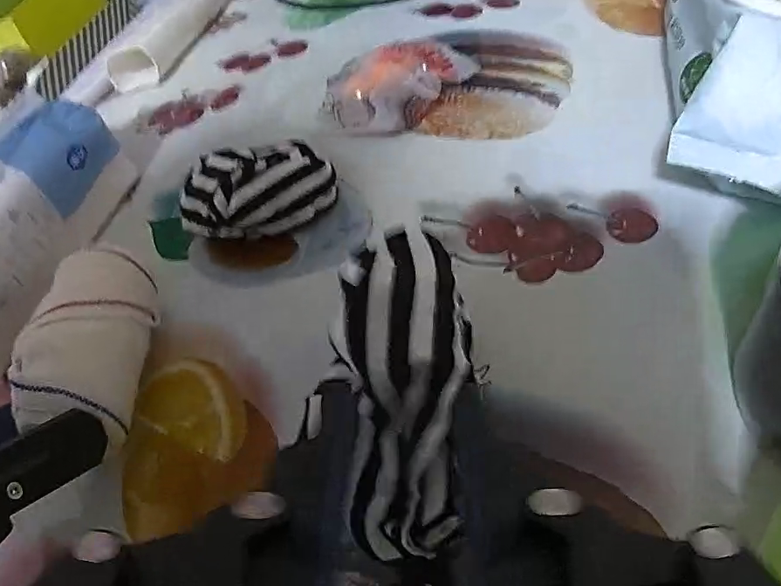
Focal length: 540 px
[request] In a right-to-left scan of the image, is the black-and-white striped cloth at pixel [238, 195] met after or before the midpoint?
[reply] After.
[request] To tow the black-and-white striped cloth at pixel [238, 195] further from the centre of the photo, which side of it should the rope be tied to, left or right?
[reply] Left.
